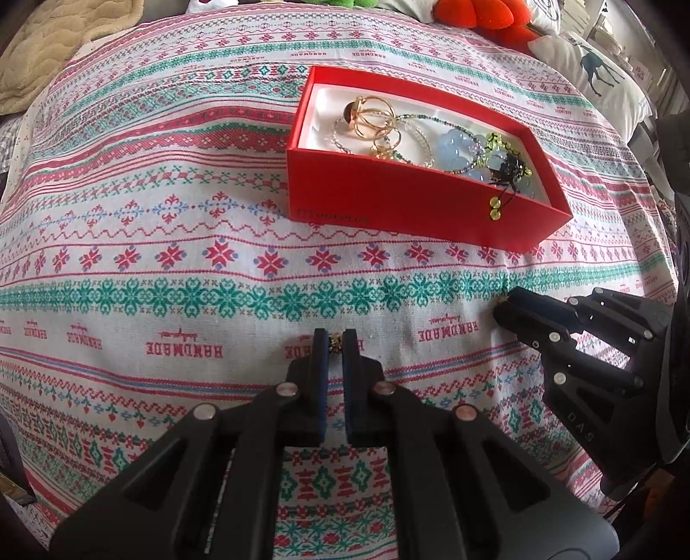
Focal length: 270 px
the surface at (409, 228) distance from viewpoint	15.3 cm
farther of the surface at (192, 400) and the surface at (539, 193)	the surface at (539, 193)
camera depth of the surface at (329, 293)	13.7 cm
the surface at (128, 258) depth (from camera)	11.3 cm
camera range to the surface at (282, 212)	15.3 cm
